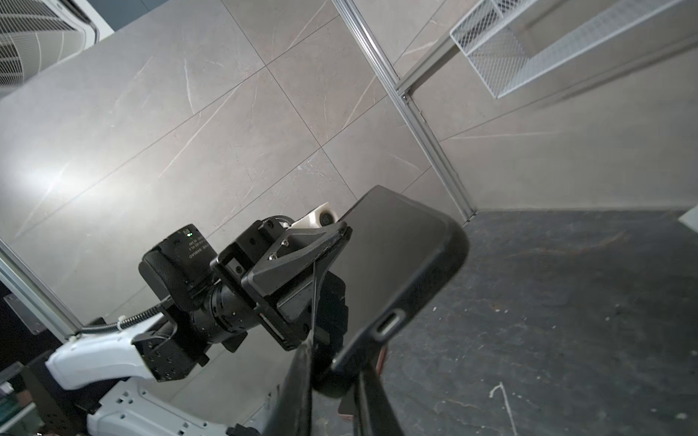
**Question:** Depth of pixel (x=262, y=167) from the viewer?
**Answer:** Roughly 67.3 cm.

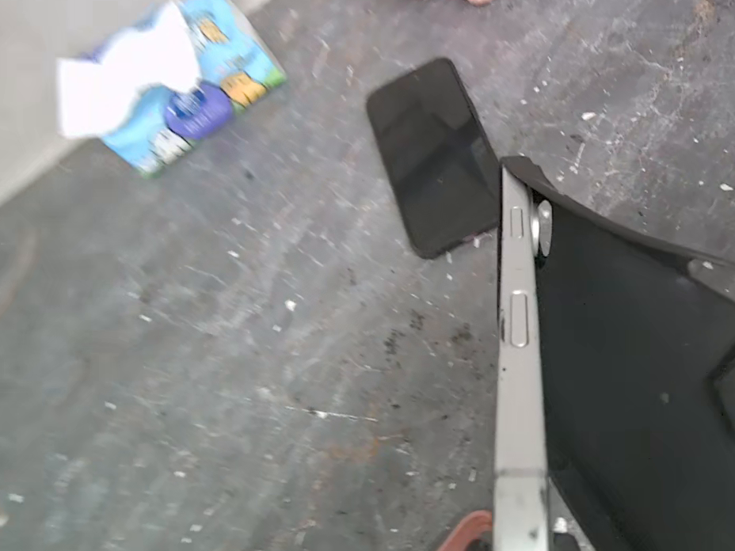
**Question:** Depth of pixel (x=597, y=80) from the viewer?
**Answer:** Roughly 34.8 cm.

